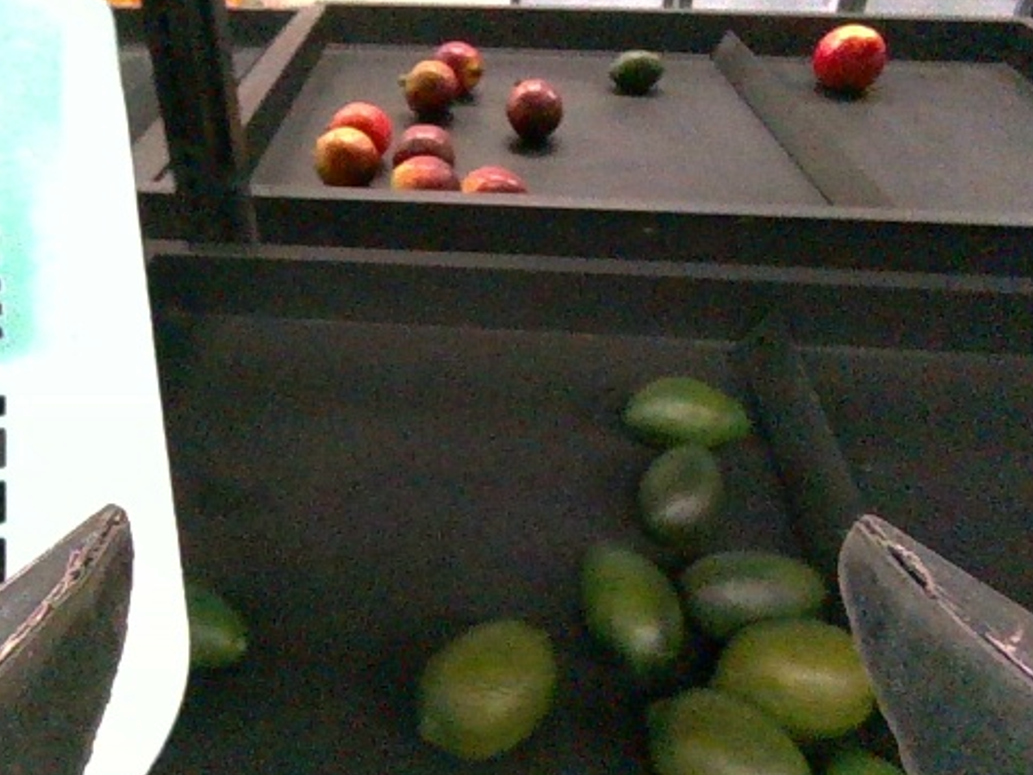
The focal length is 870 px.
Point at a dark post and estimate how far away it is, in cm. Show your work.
Position in the image: (187, 14)
Edges: (145, 36), (224, 22)
Size in the image = sqrt((224 - 145)^2 + (36 - 22)^2) = 80 px
Actual size ≈ 7.1 cm
Depth = focal length * actual size / size in the image = 870 * 7.1 / 80 = 77.2 cm
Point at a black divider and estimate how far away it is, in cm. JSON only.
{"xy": [804, 448], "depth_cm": 65.4}
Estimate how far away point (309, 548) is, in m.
0.608
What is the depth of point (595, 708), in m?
0.507
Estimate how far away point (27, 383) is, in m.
0.406
